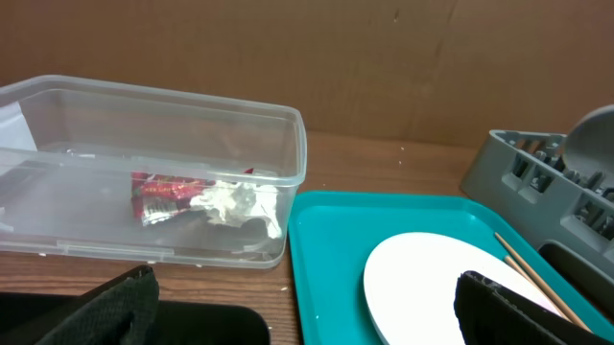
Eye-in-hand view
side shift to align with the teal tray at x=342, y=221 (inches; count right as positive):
1.7
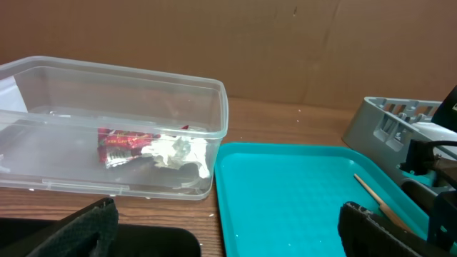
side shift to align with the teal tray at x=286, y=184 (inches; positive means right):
3.5
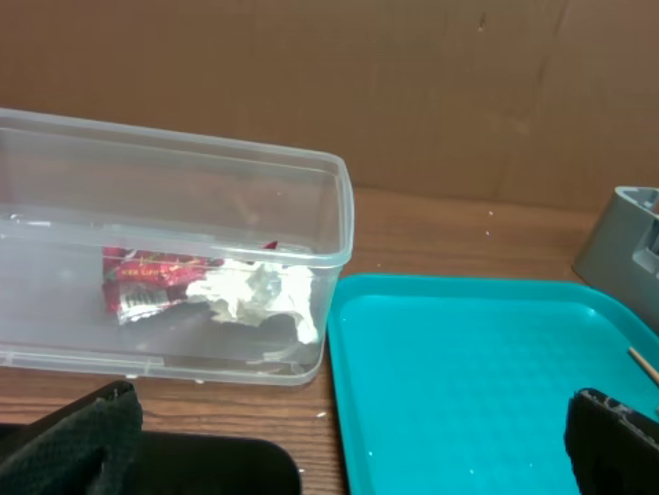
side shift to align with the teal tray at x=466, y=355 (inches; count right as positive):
3.5
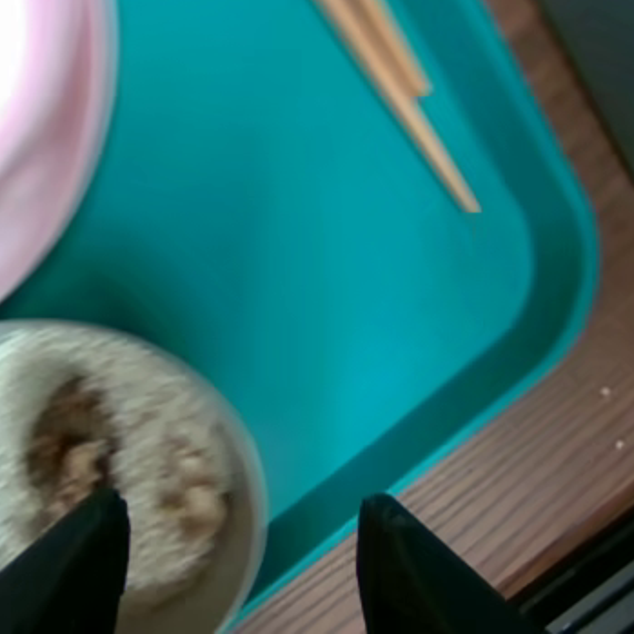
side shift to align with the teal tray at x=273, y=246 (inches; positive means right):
0.4
